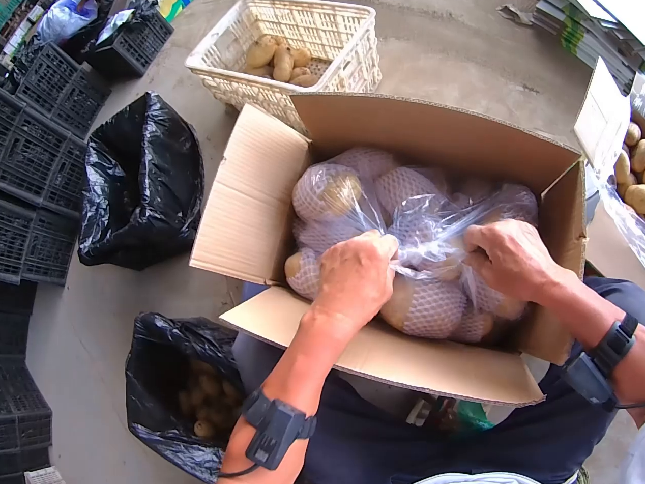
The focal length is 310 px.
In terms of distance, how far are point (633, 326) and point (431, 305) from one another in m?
0.273

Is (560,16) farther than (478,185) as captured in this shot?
Yes

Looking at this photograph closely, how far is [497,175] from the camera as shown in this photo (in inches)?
18.21

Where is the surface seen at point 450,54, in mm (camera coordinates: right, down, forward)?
(417, -633, 854)

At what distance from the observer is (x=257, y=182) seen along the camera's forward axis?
0.488 metres

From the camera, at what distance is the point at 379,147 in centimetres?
52.3

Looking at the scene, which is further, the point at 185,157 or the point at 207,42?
the point at 185,157

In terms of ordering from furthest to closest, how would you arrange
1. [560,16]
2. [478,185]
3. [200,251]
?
[560,16] > [478,185] > [200,251]

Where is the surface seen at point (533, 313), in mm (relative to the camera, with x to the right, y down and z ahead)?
(315, 112, 386)

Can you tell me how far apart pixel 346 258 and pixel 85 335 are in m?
1.321

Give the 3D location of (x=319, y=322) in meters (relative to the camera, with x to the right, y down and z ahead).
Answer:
(-0.003, 0.081, 0.313)

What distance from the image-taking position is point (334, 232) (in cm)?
47.5

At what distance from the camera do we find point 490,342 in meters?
0.418

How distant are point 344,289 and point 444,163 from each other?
307 mm

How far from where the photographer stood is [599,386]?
202mm

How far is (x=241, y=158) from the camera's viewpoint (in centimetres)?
46.5

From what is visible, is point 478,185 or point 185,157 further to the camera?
point 185,157

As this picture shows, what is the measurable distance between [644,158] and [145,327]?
116.5cm

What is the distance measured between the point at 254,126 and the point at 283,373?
374mm

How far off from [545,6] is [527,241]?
1.051 metres

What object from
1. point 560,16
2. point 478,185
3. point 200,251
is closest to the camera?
point 200,251

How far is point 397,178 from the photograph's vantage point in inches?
18.11

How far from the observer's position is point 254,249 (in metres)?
0.492
